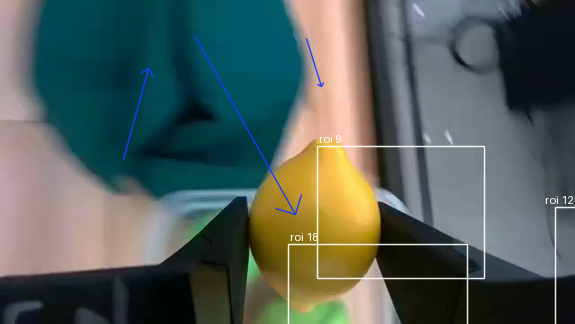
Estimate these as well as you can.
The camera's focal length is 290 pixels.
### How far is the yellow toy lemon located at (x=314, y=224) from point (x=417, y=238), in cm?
2.9

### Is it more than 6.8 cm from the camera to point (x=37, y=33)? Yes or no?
yes

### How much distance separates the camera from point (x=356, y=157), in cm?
27.4

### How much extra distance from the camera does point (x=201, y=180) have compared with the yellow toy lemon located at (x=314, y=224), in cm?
10.5

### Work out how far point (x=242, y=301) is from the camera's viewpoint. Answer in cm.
8.6

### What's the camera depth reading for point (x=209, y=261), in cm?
6.3

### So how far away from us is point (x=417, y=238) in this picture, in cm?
8.0

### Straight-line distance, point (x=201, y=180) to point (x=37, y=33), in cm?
12.4

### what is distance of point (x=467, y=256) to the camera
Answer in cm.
6.7

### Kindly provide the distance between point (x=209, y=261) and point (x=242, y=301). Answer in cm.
3.0

